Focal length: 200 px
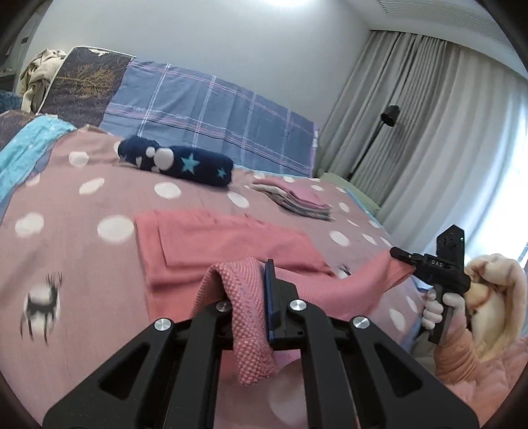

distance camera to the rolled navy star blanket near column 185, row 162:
20.2 inches
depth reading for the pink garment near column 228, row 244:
14.5 inches
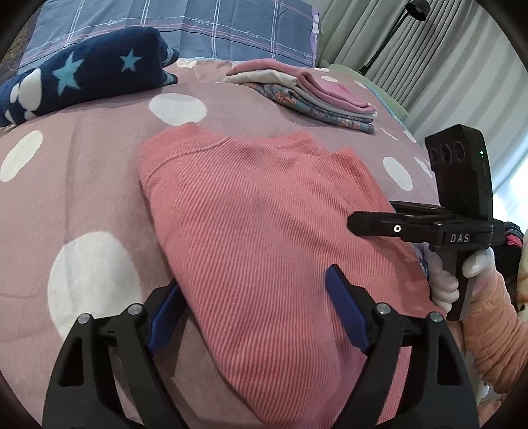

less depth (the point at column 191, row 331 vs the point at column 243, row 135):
The point at column 191, row 331
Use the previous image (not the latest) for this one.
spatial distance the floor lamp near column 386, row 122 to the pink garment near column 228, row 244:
55.8 inches
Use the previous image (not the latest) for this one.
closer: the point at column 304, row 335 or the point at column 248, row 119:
The point at column 304, row 335
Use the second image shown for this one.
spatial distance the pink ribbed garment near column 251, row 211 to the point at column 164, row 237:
1.8 inches
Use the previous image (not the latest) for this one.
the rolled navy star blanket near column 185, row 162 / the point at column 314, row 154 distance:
49.6 inches
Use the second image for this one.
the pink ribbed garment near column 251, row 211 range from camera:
4.1 inches
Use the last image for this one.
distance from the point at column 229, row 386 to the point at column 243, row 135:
8.0 inches
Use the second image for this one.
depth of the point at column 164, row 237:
3.5 inches
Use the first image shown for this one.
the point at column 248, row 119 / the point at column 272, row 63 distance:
21.5 inches
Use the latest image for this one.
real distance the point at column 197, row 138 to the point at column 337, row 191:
4.6 inches
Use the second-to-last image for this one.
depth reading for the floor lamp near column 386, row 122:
44.9 inches
